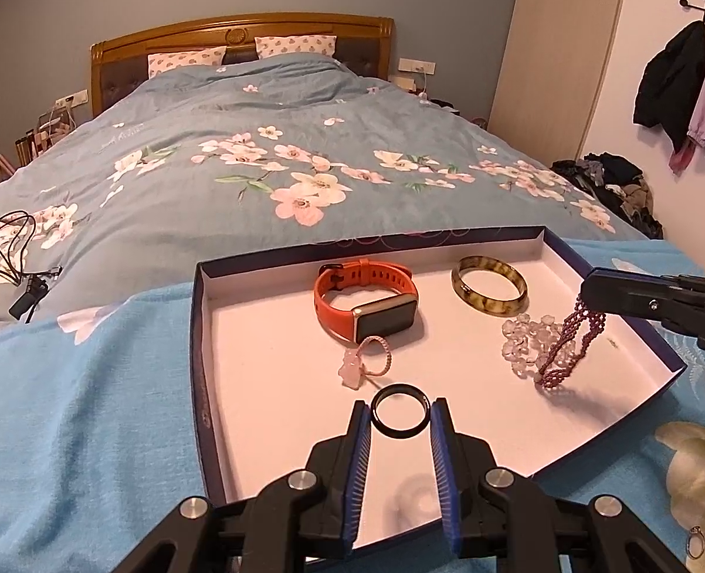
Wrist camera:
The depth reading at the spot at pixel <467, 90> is 86.7 inches.
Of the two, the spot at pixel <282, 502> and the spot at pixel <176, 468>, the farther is the spot at pixel <176, 468>.
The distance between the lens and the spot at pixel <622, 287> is 5.4 inches.
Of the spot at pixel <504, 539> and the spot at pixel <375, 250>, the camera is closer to the spot at pixel <504, 539>.
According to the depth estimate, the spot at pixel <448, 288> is 10.4 inches from the camera.
